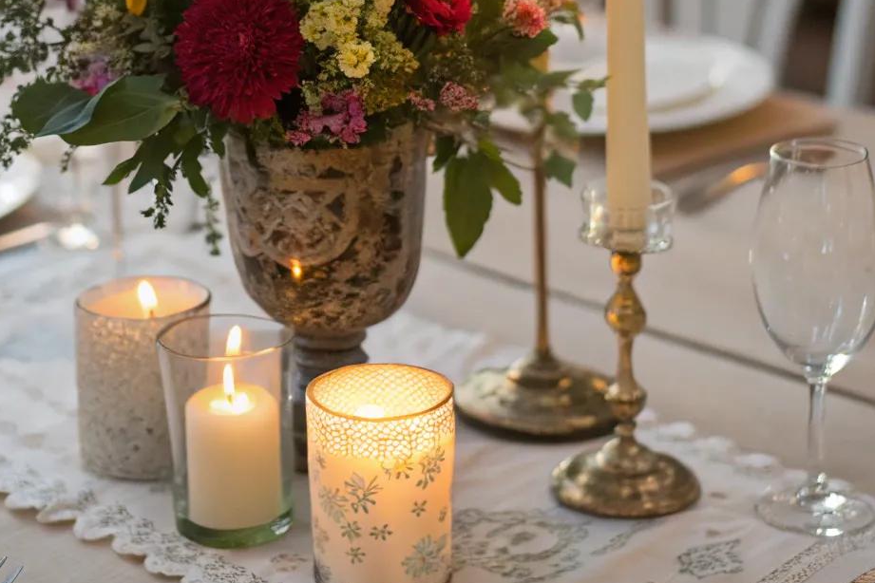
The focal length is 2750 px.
Which lies at a shorter distance from the camera: the stacked white plate at x=673, y=77 or the brass candlestick holder at x=626, y=315? Answer in JSON. Answer: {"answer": "brass candlestick holder"}
dist the patterned frosted votive holder at x=381, y=480 to the wooden placemat at x=739, y=135 in cm? Answer in JSON. Answer: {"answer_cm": 73}
How far is pixel x=235, y=352 from me, looking through this camera in cm? Answer in JSON. Answer: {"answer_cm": 149}
Which is the more distant of the patterned frosted votive holder at x=381, y=480 and the wooden placemat at x=739, y=135? Answer in JSON. Answer: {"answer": "wooden placemat"}
Please report the distance between the lens and the ornate silver vase at x=327, y=243. Give it in cm. Answer in JSON. Answer: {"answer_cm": 148}
Please compute the straight-line distance between the brass candlestick holder at x=626, y=315 and the ornate silver vase at x=327, y=243. Give it in cm. Answer in JSON. Answer: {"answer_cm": 17}
Roughly how far is the stacked white plate at x=673, y=77 from pixel x=52, y=429 in the actual scene in cm? Answer in JSON. Answer: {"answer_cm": 68}
What's the length of the vector from pixel x=745, y=18 to pixel x=235, y=352 in cm? Answer in JSON. Answer: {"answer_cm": 123}
